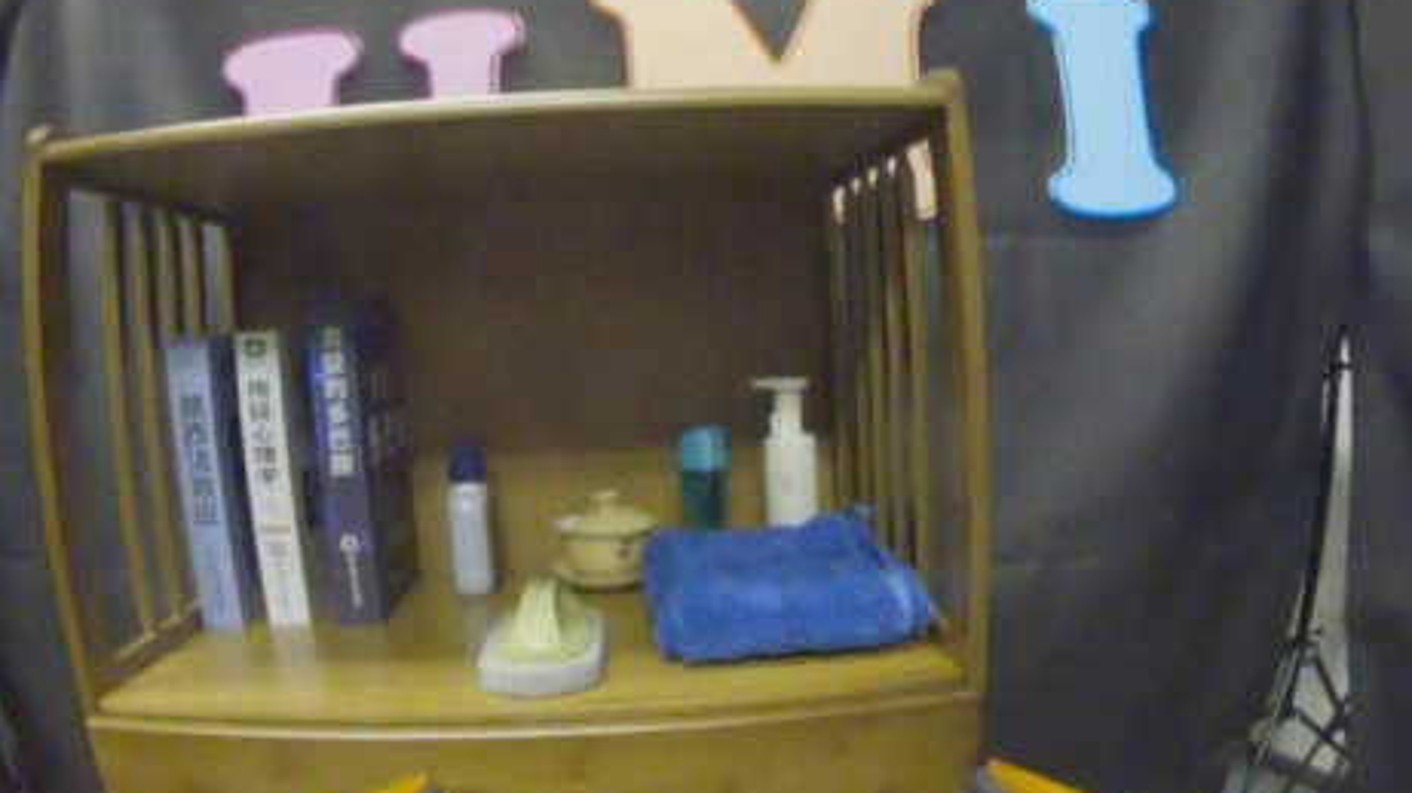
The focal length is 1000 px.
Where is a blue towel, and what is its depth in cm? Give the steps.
Position in the image: (770, 592)
Endpoints: (648, 601), (913, 574)
Apparent size = √((913 - 648)² + (601 - 574)²) = 266 px
Actual size ≈ 18.3 cm
Distance from the camera = focal length × actual size / apparent size = 1000 × 18.3 / 266 = 68.8 cm
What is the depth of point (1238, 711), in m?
1.20
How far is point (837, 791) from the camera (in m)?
0.59
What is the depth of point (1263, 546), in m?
1.17
